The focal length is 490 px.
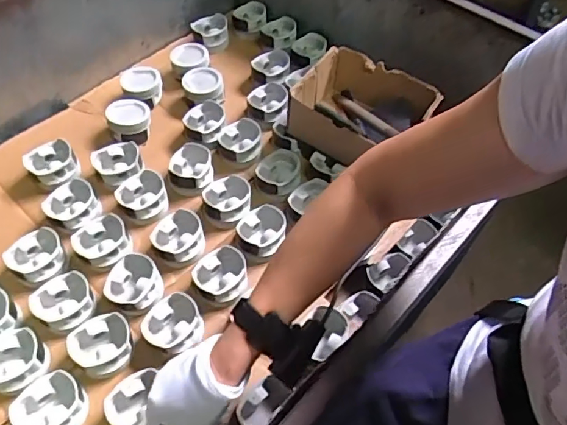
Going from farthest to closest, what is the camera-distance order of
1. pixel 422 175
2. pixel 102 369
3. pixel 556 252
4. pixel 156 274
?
pixel 556 252
pixel 156 274
pixel 102 369
pixel 422 175

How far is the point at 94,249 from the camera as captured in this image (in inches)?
28.72

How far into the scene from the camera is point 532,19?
1522 millimetres

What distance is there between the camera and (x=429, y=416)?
1.524 feet

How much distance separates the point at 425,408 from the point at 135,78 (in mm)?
752

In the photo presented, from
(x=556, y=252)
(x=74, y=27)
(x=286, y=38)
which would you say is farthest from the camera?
(x=556, y=252)

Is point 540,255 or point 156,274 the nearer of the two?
point 156,274

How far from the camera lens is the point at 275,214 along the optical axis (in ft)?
2.433

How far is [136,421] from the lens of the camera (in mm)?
584

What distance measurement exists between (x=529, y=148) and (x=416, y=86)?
539 millimetres

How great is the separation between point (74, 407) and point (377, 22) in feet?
2.497

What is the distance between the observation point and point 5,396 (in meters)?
0.622

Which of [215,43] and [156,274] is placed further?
[215,43]

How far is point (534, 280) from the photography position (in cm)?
115.6

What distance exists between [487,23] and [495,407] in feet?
1.920

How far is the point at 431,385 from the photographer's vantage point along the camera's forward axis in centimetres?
48.2

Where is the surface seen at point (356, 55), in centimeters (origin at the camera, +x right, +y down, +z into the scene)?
(12.3, -26.5, 81.7)

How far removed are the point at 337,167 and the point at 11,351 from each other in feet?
1.748

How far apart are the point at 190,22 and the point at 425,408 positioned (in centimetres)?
86.8

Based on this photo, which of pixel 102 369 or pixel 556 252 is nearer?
pixel 102 369

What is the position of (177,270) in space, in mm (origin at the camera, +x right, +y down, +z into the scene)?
(-159, 87, 731)

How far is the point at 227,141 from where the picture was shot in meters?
0.843

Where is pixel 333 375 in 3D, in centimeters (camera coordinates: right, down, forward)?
(4.4, 14.2, 42.1)
